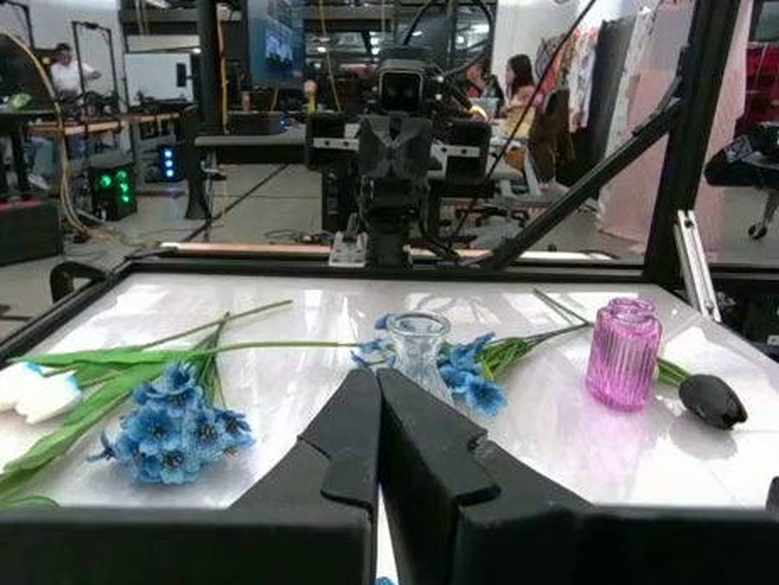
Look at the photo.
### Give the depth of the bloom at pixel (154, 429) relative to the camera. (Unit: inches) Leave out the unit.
13.7

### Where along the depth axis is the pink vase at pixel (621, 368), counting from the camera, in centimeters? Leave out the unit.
42.9

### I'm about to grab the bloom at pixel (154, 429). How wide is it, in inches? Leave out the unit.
1.4

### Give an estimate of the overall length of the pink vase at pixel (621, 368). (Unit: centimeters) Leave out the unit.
9.0

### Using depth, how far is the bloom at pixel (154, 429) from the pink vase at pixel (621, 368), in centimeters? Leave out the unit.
35.4

